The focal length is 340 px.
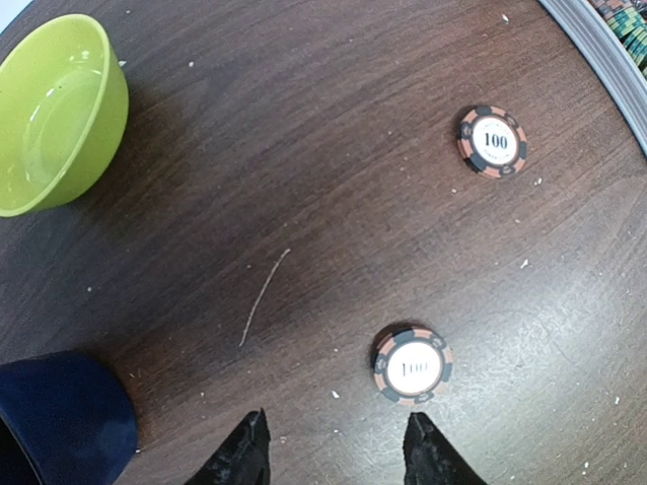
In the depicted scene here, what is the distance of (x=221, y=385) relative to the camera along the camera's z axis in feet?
0.537

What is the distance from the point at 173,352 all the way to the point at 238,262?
6.2 centimetres

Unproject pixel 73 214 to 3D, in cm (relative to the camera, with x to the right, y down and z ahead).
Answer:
(-15.3, -1.8, 17.1)

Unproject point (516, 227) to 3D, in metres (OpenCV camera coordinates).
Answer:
(0.103, -0.008, 0.163)

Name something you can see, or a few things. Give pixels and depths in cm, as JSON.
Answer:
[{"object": "dark blue mug", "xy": [60, 419], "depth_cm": 10.4}, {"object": "lime-green bowl", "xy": [55, 112], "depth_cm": 16.2}]

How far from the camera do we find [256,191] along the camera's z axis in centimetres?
16.8

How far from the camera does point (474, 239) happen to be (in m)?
0.164

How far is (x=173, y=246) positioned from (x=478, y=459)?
0.686ft

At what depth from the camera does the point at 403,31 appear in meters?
0.171

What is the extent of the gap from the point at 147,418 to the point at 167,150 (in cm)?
15.4

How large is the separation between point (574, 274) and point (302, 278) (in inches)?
6.12

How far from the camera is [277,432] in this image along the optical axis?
0.161 metres

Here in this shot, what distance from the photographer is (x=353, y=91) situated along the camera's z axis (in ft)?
0.556

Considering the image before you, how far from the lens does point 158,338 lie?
166 millimetres

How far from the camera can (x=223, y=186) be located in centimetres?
16.9
